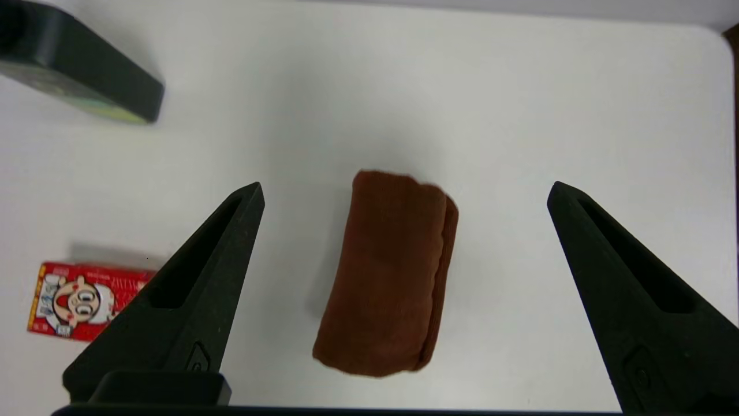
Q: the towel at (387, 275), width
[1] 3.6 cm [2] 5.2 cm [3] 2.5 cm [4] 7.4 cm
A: 4
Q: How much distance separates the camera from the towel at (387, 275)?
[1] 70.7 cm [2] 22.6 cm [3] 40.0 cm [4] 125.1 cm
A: 2
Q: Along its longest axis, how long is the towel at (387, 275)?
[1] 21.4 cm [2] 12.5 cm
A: 2
